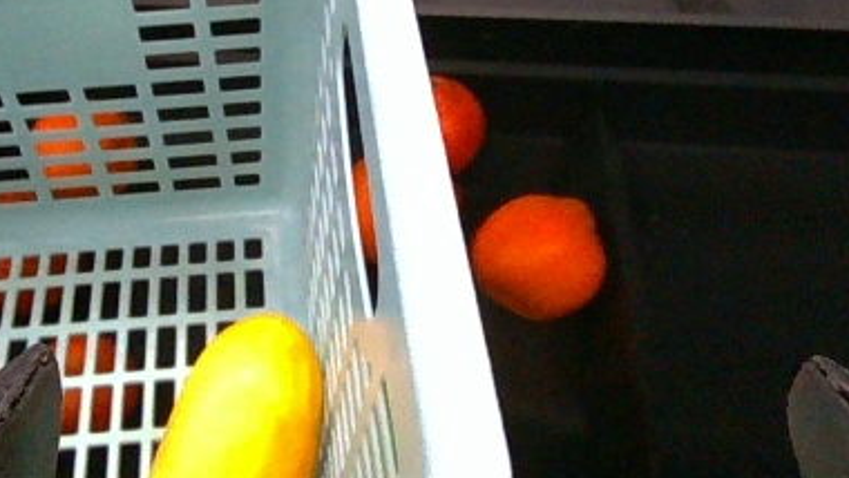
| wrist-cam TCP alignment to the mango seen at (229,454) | 0.047 meters to the left / 0.146 meters down |
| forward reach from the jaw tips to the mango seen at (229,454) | 0.126 meters |
